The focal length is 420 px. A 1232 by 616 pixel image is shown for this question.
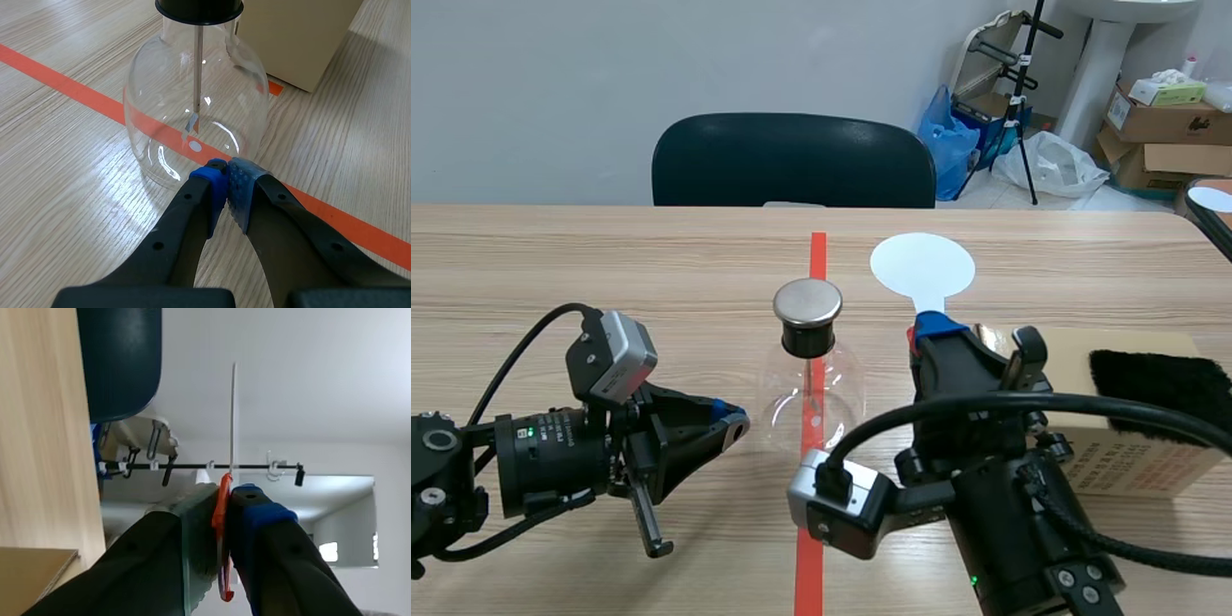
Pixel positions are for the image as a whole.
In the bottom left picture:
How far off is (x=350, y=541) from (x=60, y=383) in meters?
2.457

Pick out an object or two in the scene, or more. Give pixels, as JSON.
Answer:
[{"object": "paddle", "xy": [234, 413]}]

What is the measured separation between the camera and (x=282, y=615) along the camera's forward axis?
0.081 m

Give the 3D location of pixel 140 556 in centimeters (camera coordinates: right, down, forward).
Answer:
(-1.3, 2.0, 8.8)

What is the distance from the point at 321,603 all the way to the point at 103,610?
3.8 cm

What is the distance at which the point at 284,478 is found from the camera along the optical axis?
2.565 meters

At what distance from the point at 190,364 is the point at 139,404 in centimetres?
121.2

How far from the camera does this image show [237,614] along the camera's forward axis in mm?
2357

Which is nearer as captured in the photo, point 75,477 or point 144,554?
point 144,554

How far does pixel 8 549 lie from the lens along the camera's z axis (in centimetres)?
21.2

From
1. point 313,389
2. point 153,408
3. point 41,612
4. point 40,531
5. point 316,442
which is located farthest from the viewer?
point 316,442

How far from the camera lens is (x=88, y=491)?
53.9 centimetres

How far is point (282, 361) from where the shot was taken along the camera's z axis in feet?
5.564

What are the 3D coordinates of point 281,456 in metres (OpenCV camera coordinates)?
(0.473, -0.030, 2.595)

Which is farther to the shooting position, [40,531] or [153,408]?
[153,408]

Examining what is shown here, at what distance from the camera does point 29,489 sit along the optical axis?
398 mm

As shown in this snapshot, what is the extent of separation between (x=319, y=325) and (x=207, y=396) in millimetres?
723

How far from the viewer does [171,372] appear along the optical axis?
1858mm
